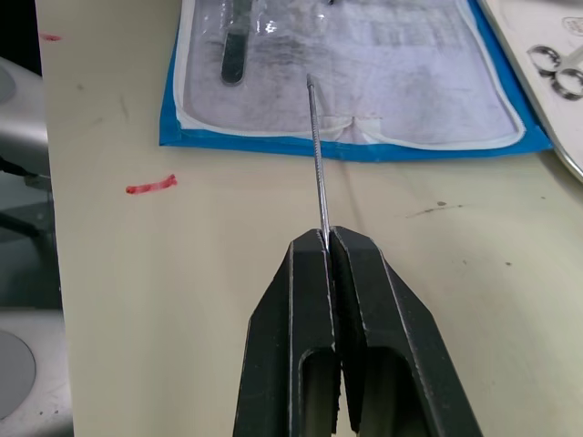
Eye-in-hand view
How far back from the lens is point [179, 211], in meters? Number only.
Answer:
0.162
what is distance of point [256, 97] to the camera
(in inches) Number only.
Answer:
7.2
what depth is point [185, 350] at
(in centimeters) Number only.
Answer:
14.0
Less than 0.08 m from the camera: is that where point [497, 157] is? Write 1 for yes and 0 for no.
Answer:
0
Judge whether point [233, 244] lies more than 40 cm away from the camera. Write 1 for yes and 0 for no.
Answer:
0
